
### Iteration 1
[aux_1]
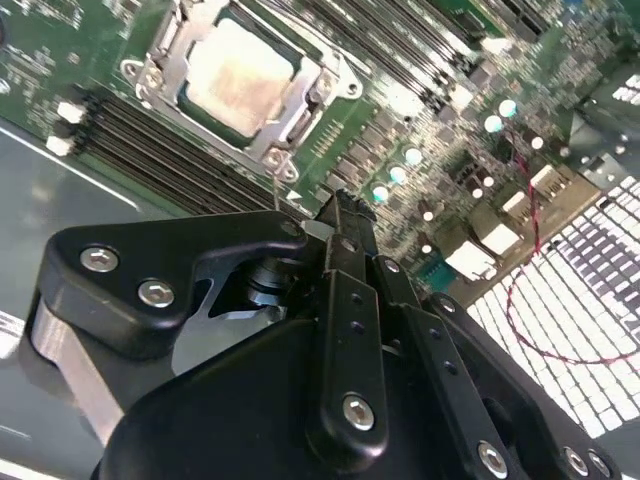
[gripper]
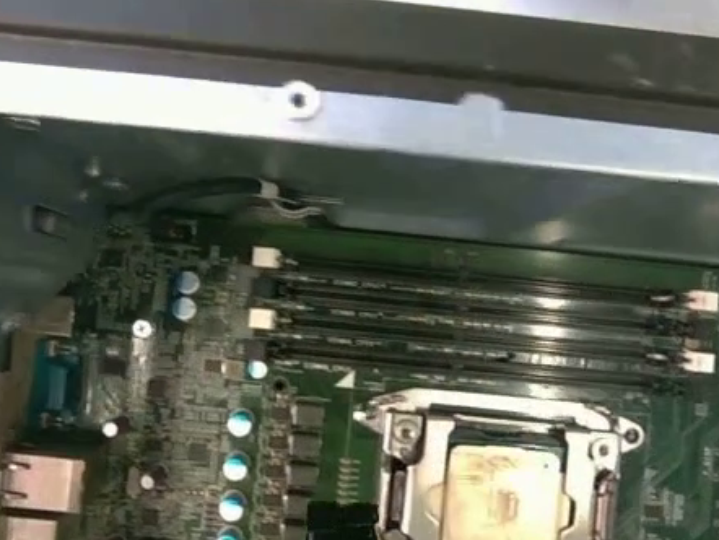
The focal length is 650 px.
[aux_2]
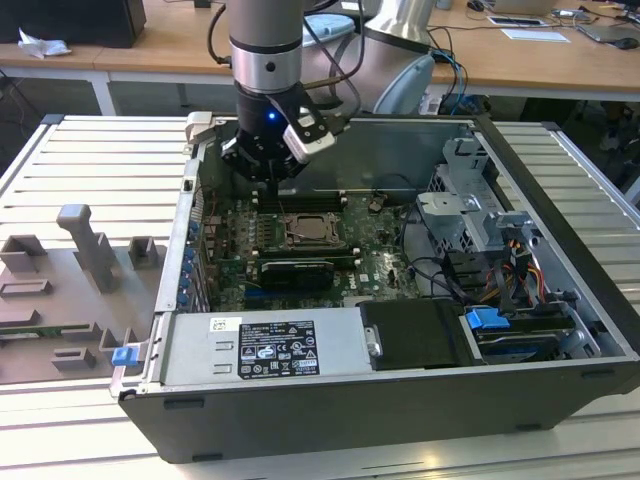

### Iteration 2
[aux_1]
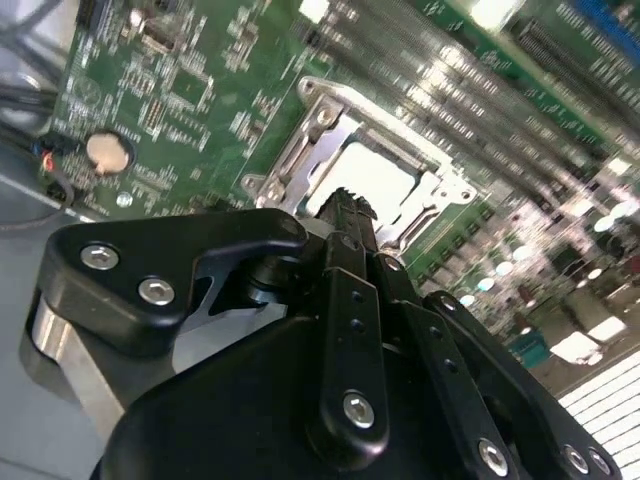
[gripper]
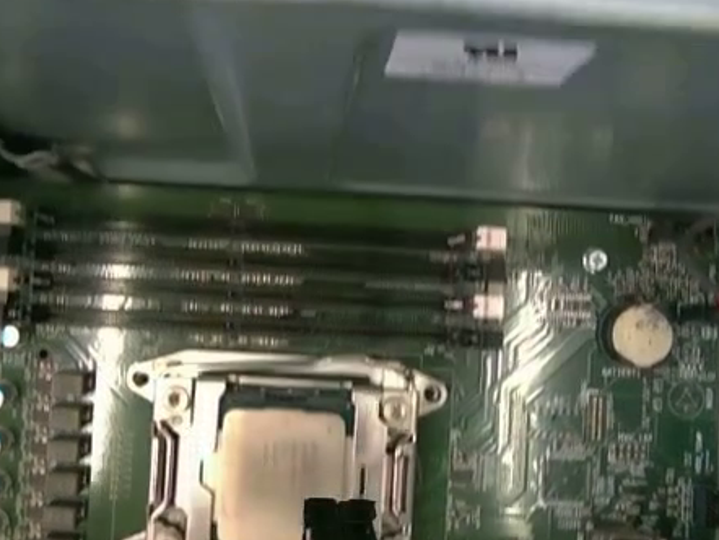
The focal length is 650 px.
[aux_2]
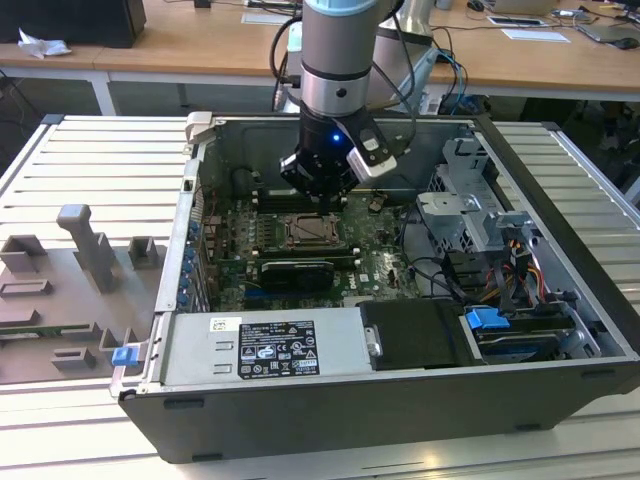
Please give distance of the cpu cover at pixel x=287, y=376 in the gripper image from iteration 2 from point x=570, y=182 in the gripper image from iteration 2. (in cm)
It comes to 10.3 cm.

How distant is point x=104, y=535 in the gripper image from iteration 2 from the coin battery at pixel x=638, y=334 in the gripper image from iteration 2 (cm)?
~18.2 cm

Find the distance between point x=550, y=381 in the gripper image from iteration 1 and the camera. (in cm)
Somewhere near 23.4 cm.

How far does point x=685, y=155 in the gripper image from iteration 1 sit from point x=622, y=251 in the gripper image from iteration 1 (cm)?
It comes to 15.0 cm.

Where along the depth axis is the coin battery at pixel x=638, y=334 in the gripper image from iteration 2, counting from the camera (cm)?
It's roughly 21.5 cm from the lens.

